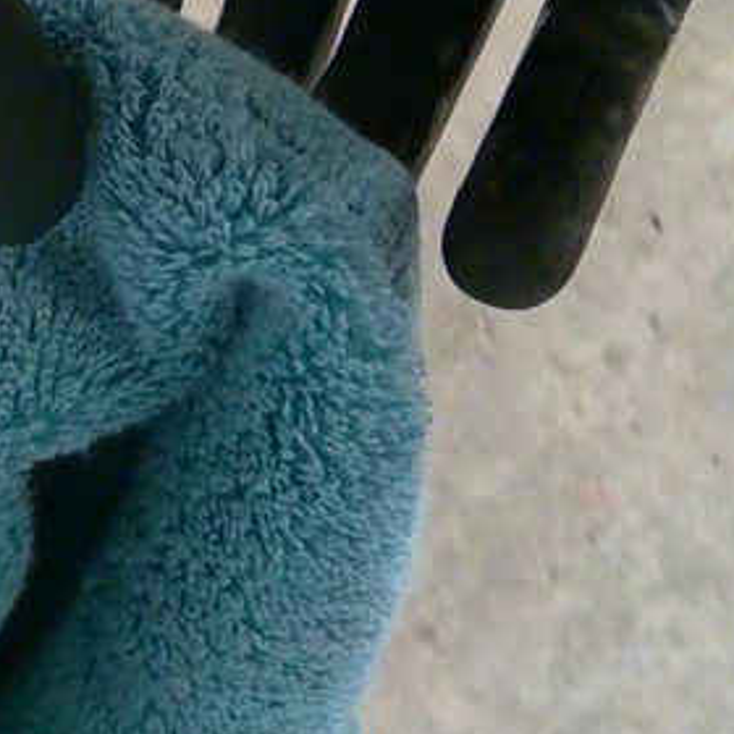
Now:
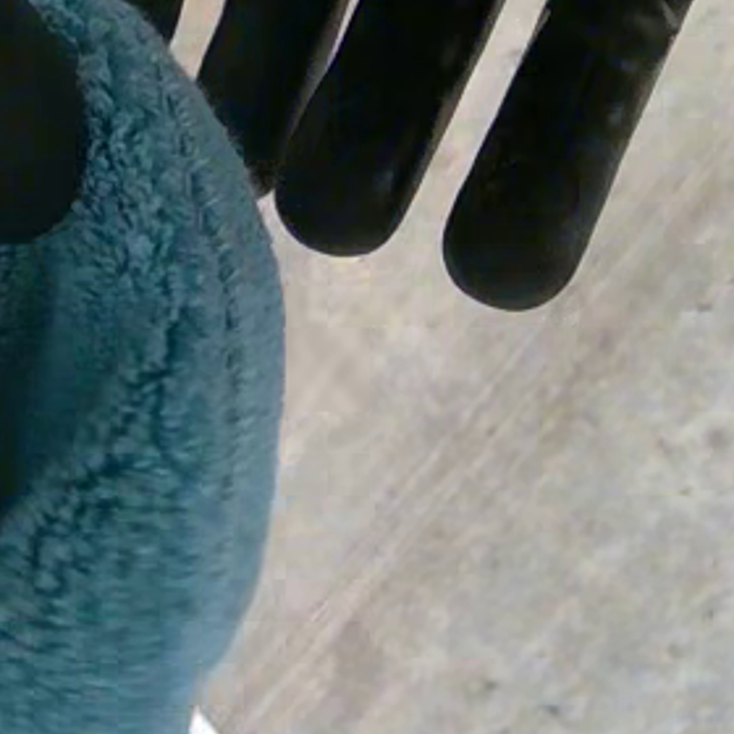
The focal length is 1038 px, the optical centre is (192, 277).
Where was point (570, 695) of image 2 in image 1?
[444, 616]
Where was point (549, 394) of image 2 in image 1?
[446, 305]
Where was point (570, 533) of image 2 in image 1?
[456, 450]
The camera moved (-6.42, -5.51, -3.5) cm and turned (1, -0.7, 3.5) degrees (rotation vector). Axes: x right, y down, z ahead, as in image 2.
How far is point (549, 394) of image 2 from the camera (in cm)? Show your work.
Match in image 1: (446, 305)
Lens distortion: small
With the camera's turn undone = (446, 305) rotated by (-1, 0.7, -3.5) degrees = (461, 307)
Parallax in x = 461 − 549 = -88 px
Pixels from centre = 461 − 192 = 269 px
Depth = (focal length × move right − pixels from centre × move ahead) / parallax = (1038 × (-6.42) − 269 × (-3.5)) / (-88) = (-6663.96 − (-941.5)) / (-88) = -5722.46 / (-88) = 65.0 cm
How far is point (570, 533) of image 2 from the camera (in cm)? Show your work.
Match in image 1: (456, 450)
Lens distortion: small
With the camera's turn undone = (456, 450) rotated by (-1, 0.7, -3.5) degrees = (481, 452)
Parallax in x = 481 − 570 = -89 px
Pixels from centre = 481 − 192 = 289 px
Depth = (focal length × move right − pixels from centre × move ahead) / parallax = (1038 × (-6.42) − 289 × (-3.5)) / (-89) = (-6663.96 − (-1011.5)) / (-89) = -5652.46 / (-89) = 63.5 cm
